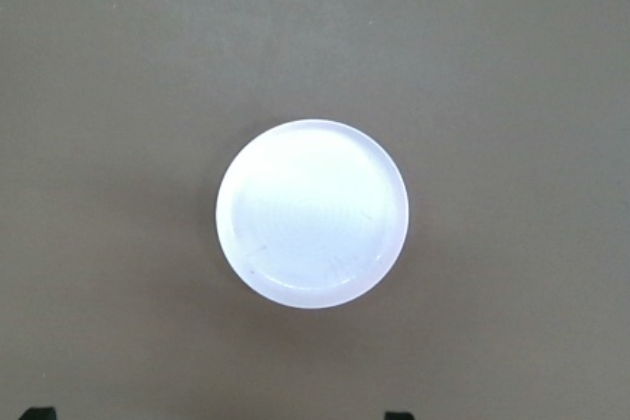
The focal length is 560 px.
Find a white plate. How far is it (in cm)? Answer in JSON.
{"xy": [311, 197], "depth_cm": 54.6}
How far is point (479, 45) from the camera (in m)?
0.516
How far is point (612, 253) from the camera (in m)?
0.549
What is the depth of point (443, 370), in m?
0.577
